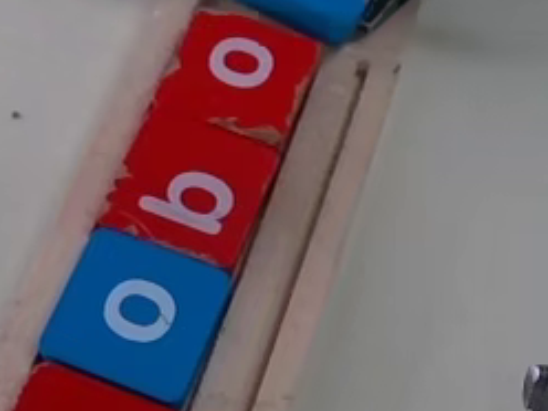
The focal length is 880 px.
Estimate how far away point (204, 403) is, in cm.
17.4
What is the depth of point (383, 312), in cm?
18.5
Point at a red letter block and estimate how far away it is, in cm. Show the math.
Position in the image: (188, 195)
Opposite edges: (125, 163), (260, 211)
Span in pixels = √((260 - 125)² + (211 - 163)²) = 143 px
Real span ≈ 3.1 cm
Distance = focal length · real span / span in pixels = 880 · 3.1 / 143 = 19.1 cm
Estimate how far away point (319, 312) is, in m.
0.183
